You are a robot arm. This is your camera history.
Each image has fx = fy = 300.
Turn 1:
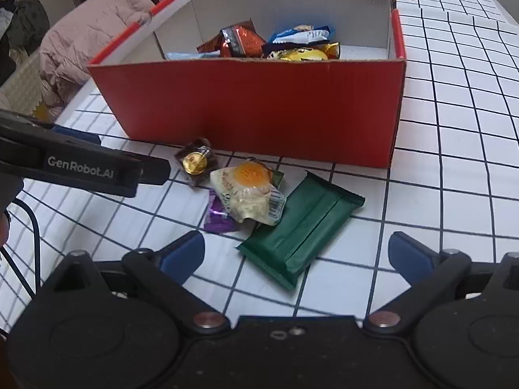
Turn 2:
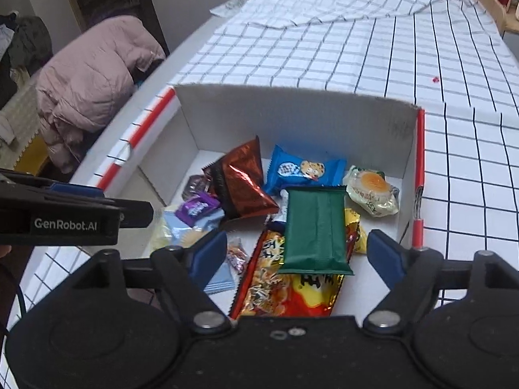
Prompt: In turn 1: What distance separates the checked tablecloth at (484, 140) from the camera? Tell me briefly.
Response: Around 10.0 inches.

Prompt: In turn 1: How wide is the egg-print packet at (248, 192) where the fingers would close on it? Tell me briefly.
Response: Probably around 1.5 inches.

